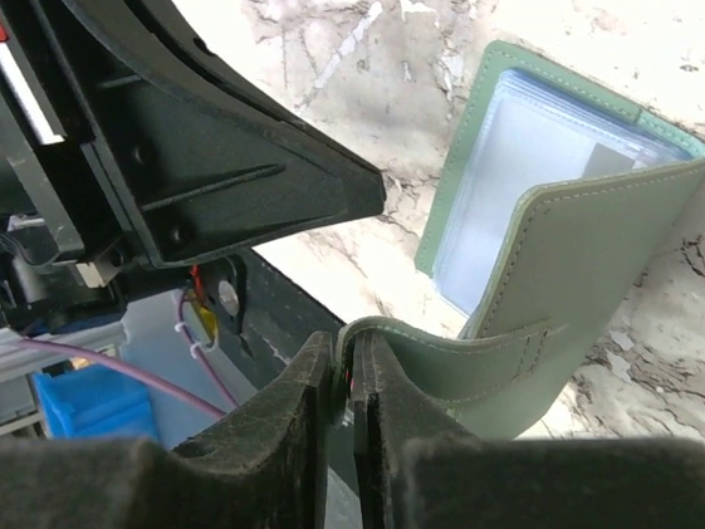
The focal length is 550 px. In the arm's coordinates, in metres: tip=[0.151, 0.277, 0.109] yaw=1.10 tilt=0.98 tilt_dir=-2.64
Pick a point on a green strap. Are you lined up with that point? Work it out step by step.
Green strap: at (463, 353)
Going straight down, the gripper lands at: (550, 261)
Offset right in the picture ≈ 0.026 m, ignoring height (the point only appears left of the landing spot because of the viewpoint)
Offset up in the picture ≈ 0.001 m
Picture right, in the arm's axes = (cos(yaw), sin(yaw)) = (cos(1.10), sin(1.10)) = (0.454, 0.891)
Picture up, in the arm's axes = (-sin(yaw), cos(yaw)) = (-0.891, 0.454)
Move = offset right × picture right + offset up × picture up = 0.026 × (0.454, 0.891) + 0.001 × (-0.891, 0.454) = (0.011, 0.024) m
Target = tip + move = (0.151, 0.277) + (0.011, 0.024) = (0.162, 0.301) m
Length of the move = √(0.011² + 0.024²) = 0.026 m
Lined up (within 0.02 m)? 0.026 ≥ 0.02, so no
